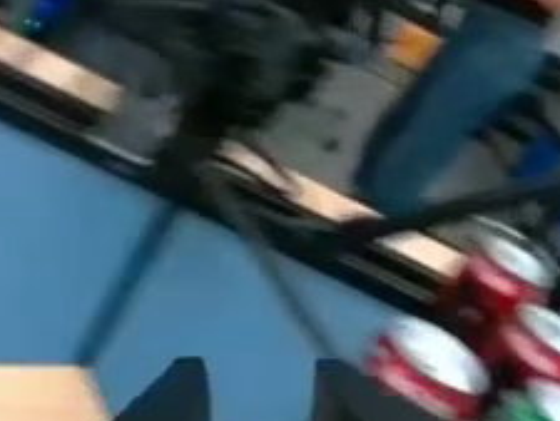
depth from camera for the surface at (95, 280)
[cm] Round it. ~57 centimeters
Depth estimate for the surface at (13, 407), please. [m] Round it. ~0.37 meters
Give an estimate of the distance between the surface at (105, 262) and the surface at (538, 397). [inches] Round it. ~12 inches
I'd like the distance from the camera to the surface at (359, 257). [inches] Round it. ~30 inches
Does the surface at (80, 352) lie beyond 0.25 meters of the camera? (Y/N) Y
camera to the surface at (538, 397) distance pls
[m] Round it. ~0.47 meters
